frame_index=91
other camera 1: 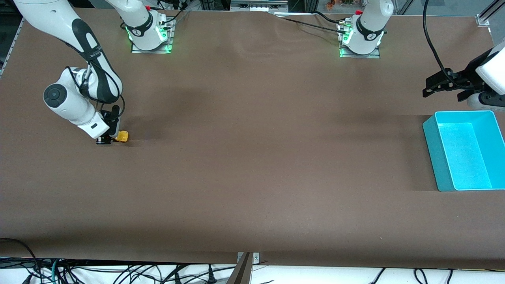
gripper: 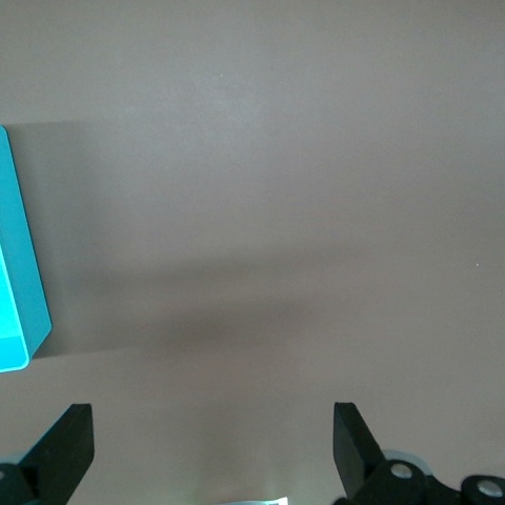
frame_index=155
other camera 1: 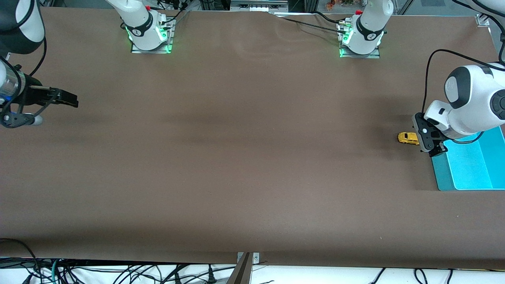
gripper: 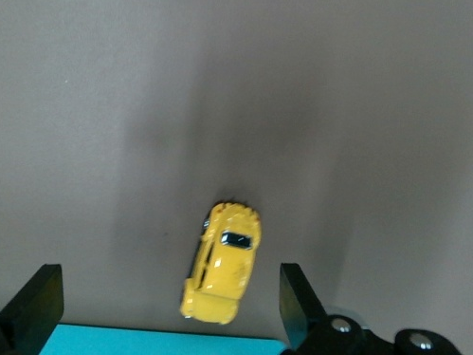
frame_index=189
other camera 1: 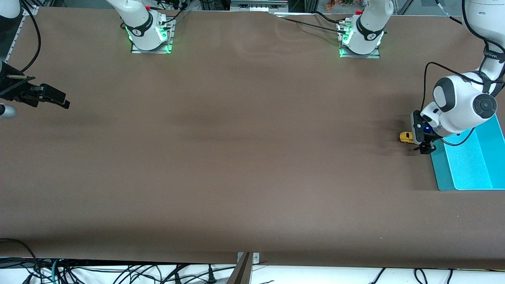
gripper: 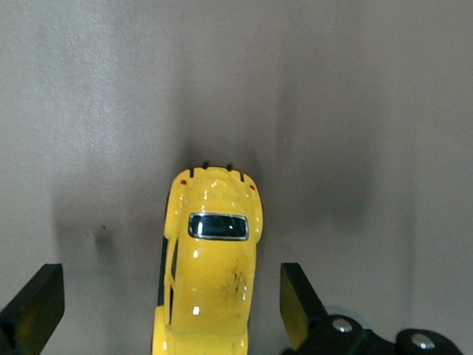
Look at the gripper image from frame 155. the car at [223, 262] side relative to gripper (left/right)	Right.
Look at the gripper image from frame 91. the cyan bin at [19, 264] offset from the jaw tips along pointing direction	0.350m.
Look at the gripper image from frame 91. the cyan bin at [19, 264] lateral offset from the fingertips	Left: 0.270m.
